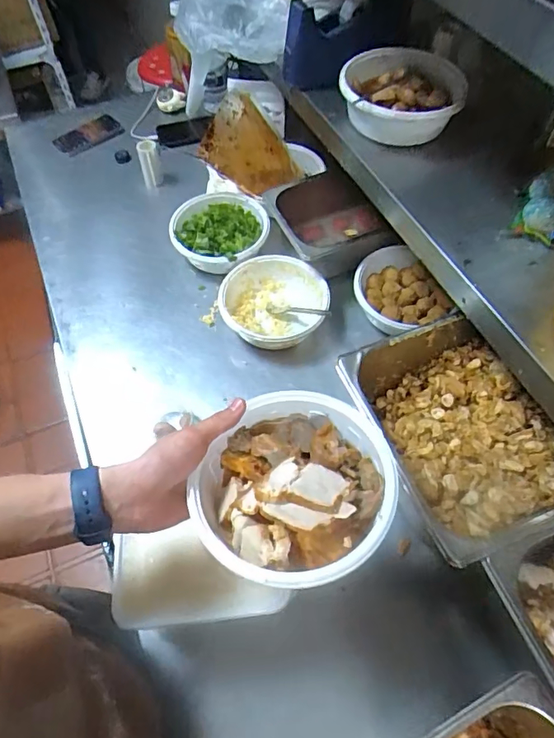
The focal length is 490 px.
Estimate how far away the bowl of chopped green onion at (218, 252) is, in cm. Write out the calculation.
Opposite edges: (168, 230), (269, 230)
Actual size ≈ 17.7 cm
Size in the image = 269 - 168 = 101 px
Depth = focal length × actual size / size in the image = 490 × 17.7 / 101 = 85.9 cm
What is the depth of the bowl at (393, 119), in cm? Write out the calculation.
Opposite edges: (339, 92), (468, 92)
Actual size ≈ 17.3 cm
Size in the image = 468 - 339 = 129 px
Depth = focal length × actual size / size in the image = 490 × 17.3 / 129 = 65.7 cm
